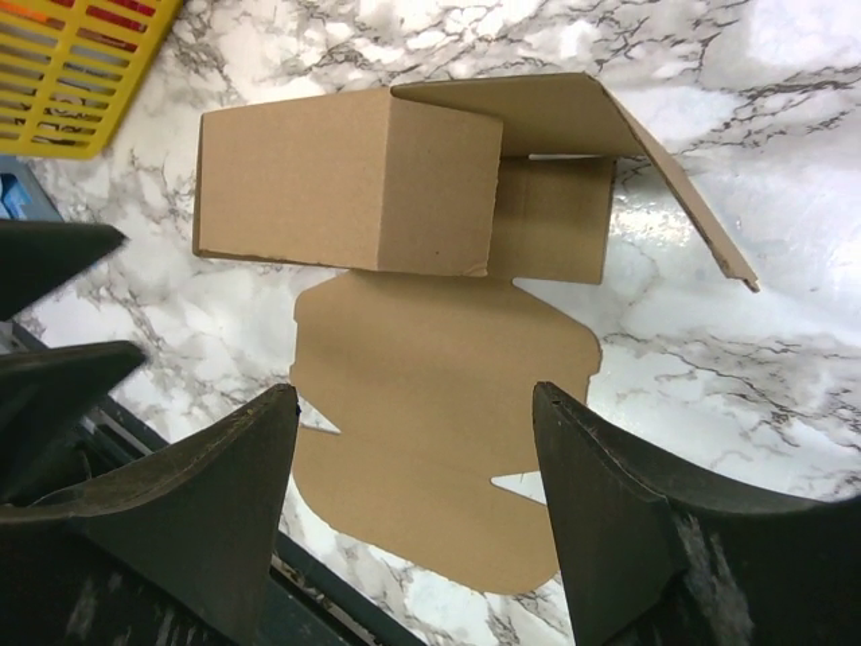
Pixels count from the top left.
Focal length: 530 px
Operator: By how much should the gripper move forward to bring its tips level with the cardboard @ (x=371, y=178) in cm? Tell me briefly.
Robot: 6.8 cm more.
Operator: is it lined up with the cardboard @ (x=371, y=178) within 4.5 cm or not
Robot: Yes
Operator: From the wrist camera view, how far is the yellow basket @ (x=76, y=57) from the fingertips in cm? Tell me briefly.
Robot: Roughly 40.2 cm.
